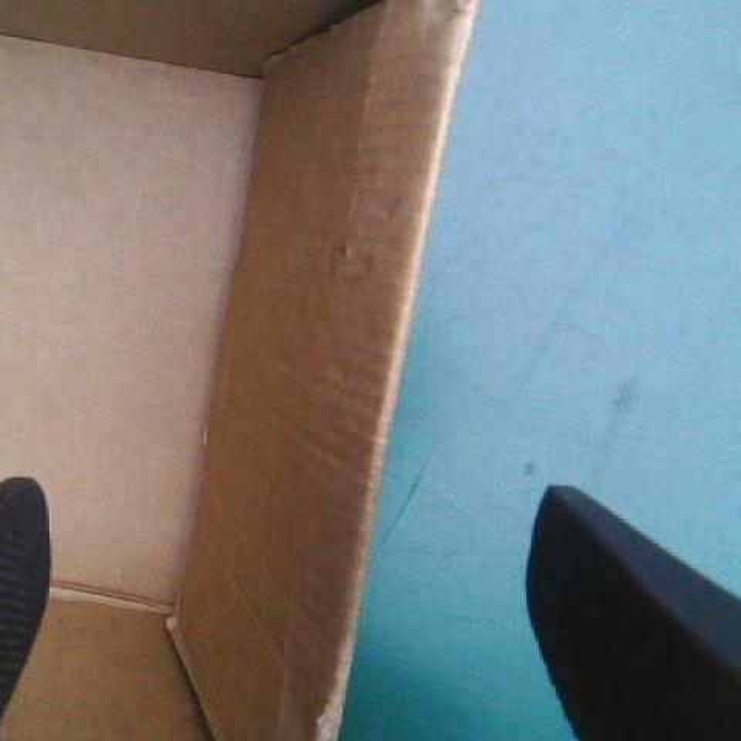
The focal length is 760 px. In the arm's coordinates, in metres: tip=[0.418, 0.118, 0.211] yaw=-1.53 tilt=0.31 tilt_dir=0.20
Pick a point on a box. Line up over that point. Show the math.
Box: at (115, 278)
Going straight down, the gripper lands at: (305, 414)
Error right in the picture ≈ -0.061 m
Error up in the picture ≈ 0.044 m
Picture right, in the arm's axes = (cos(yaw), sin(yaw)) = (cos(-1.53), sin(-1.53)) = (0.041, -0.999)
Picture up, in the arm's axes = (-sin(yaw), cos(yaw)) = (0.999, 0.041)
Move = error right * picture right + error up * picture up = -0.061 * (0.041, -0.999) + 0.044 * (0.999, 0.041) = (0.041, 0.063) m
New position = tip + move = (0.418, 0.118) + (0.041, 0.063) = (0.459, 0.181) m
Distance to move = sqrt(0.041^2 + 0.063^2) = 0.075 m
Lined up before moving (within 0.02 m)? 0.075 >= 0.02, so no
